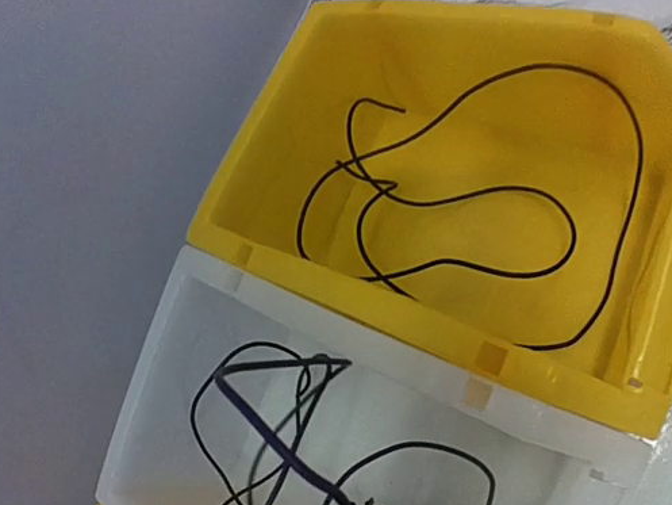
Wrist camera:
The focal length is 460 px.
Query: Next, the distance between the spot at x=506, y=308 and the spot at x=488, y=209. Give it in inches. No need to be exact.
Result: 2 in
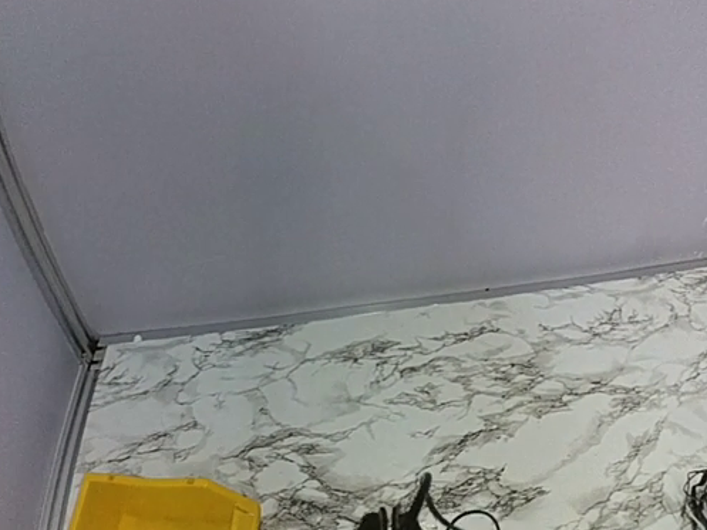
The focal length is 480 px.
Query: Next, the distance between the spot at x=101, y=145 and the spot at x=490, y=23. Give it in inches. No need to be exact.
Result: 19 in
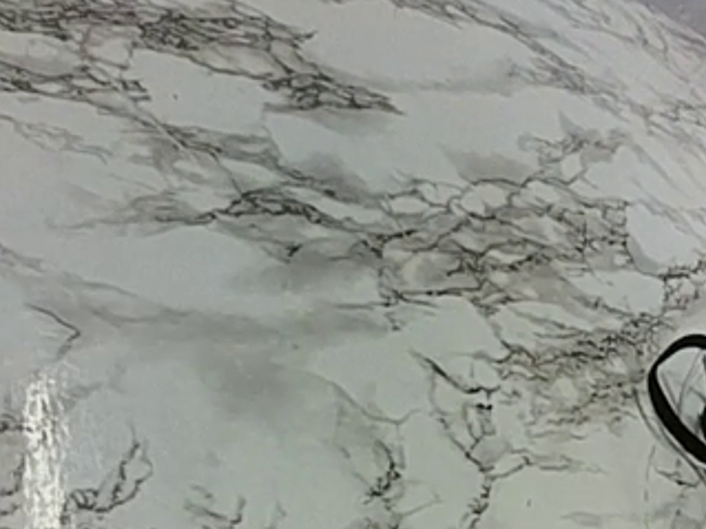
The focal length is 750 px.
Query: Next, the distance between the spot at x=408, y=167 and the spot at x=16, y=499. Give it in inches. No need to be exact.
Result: 8 in
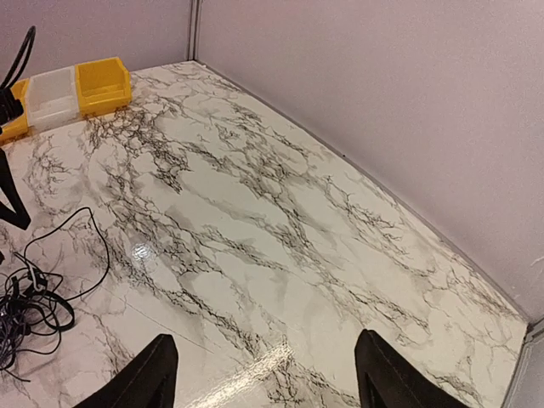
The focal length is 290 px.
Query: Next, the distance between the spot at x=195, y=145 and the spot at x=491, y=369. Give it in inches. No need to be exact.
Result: 24 in
